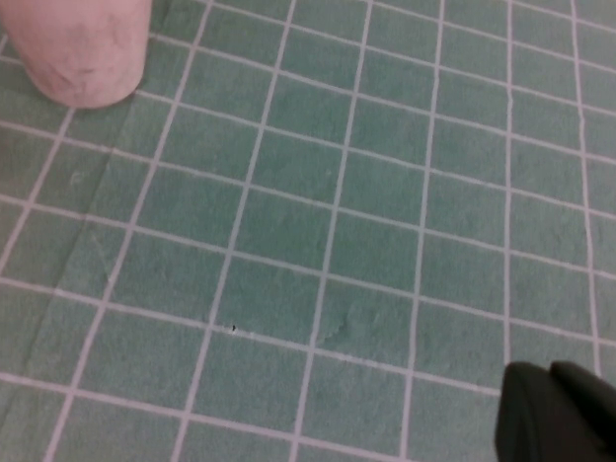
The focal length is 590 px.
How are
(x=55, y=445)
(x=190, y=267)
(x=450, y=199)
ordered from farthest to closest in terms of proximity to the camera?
(x=450, y=199) > (x=190, y=267) > (x=55, y=445)

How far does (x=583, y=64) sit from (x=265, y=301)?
0.951 ft

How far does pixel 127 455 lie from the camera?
24.5 cm

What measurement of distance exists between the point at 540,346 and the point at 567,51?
0.224 m

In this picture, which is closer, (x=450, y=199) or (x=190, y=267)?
(x=190, y=267)

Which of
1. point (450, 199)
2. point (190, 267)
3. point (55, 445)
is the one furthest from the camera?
point (450, 199)

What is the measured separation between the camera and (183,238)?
294mm

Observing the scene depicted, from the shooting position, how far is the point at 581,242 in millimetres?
345

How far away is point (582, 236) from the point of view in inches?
13.67

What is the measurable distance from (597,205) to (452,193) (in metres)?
0.092

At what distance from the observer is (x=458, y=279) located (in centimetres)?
31.6

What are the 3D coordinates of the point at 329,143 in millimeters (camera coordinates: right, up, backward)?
(12, 50, -341)

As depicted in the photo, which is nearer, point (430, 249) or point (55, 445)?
point (55, 445)

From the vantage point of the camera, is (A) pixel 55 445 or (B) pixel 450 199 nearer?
(A) pixel 55 445

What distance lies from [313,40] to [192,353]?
0.212 meters

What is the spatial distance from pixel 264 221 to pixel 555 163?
18.8 centimetres

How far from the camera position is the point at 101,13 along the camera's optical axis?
0.827 feet

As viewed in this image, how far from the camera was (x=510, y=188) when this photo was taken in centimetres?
35.3

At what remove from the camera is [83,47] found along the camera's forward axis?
0.268 m

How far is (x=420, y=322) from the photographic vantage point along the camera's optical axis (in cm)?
29.9

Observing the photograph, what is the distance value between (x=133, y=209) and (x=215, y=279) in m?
0.055

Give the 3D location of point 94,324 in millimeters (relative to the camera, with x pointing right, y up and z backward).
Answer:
(-95, -42, -266)

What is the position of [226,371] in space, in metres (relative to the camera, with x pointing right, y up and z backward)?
(-0.037, -0.064, -0.268)
